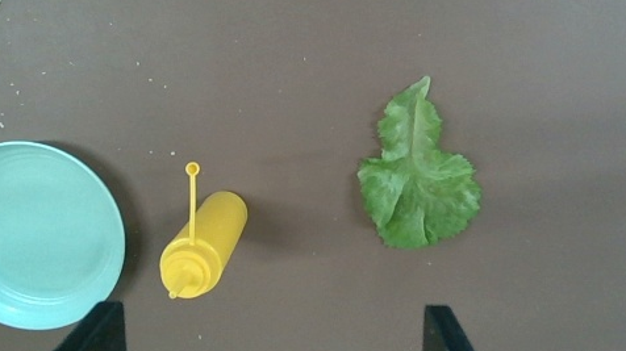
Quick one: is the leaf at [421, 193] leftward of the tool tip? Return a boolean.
False

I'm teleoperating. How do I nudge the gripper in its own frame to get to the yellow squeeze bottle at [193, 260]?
Left by 0.074 meters, then down by 0.059 meters, then forward by 0.204 meters

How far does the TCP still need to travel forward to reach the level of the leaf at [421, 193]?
0.339 meters

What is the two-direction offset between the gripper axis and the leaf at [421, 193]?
Right by 0.122 meters, then down by 0.042 meters

